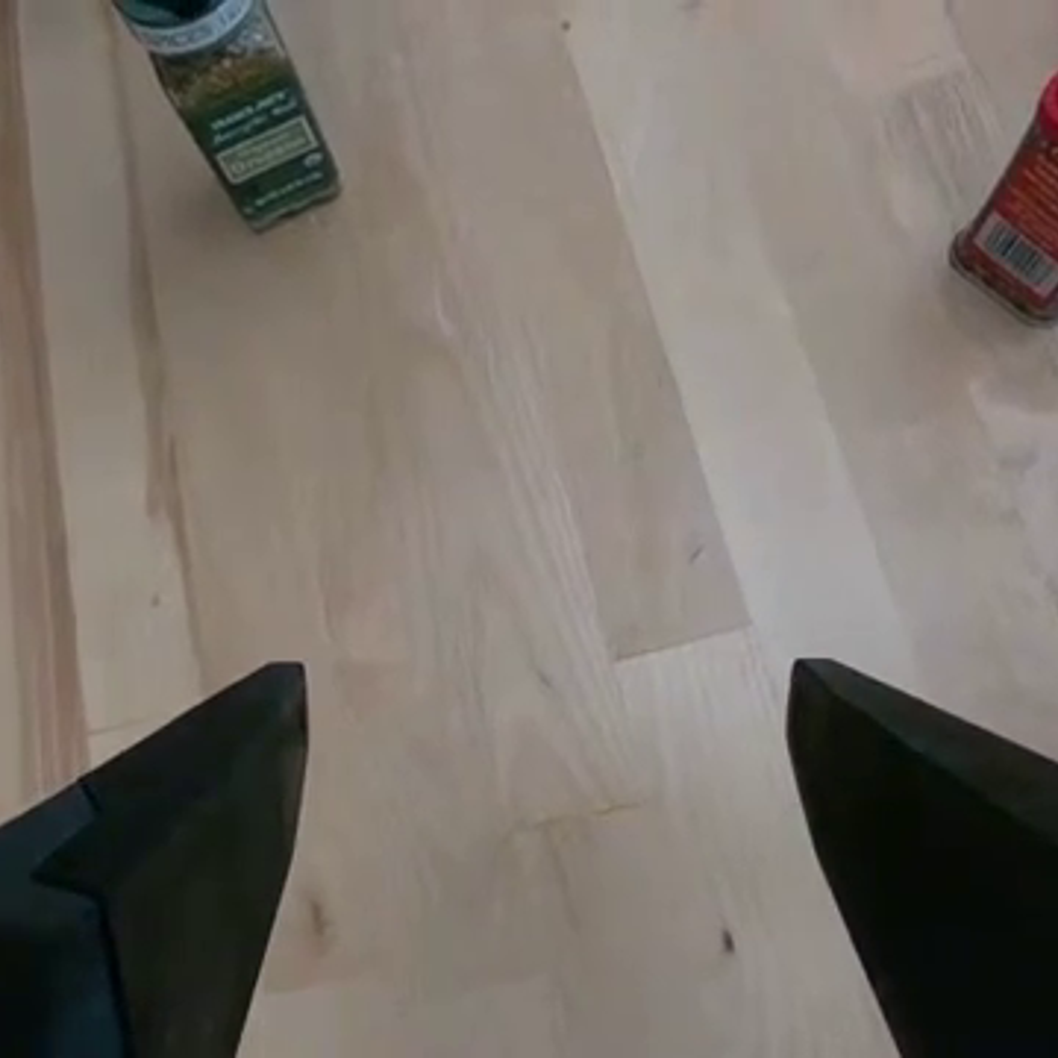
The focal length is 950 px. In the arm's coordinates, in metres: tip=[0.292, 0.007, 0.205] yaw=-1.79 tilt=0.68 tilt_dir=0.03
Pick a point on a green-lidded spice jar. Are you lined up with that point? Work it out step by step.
Green-lidded spice jar: pixel (265, 107)
Going straight down, the gripper lands at: (611, 776)
Gap right in the picture ≈ -0.104 m
Gap up in the picture ≈ 0.217 m
Picture right, in the arm's axes = (cos(yaw), sin(yaw)) = (cos(-1.79), sin(-1.79)) = (-0.217, -0.976)
Picture up, in the arm's axes = (-sin(yaw), cos(yaw)) = (0.976, -0.217)
Move = gap right × picture right + gap up × picture up = -0.104 × (-0.217, -0.976) + 0.217 × (0.976, -0.217) = (0.234, 0.054) m
Target = tip + move = (0.292, 0.007) + (0.234, 0.054) = (0.526, 0.061) m
Length of the move = √(0.234² + 0.054²) = 0.240 m
Lined up (within 0.02 m)? 0.240 ≥ 0.02, so no
